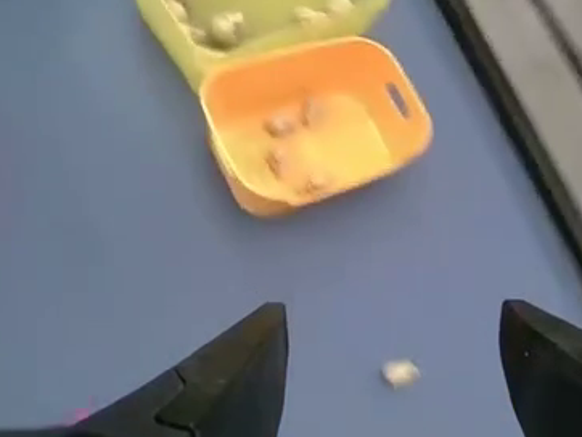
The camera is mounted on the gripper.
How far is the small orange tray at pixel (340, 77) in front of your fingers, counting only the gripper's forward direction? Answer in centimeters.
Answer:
The small orange tray is 35.3 centimeters ahead.
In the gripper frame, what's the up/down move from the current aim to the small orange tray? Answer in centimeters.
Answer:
Nudge it 3.4 centimeters up.
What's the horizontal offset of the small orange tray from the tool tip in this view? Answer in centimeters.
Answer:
It comes to 1.4 centimeters left.
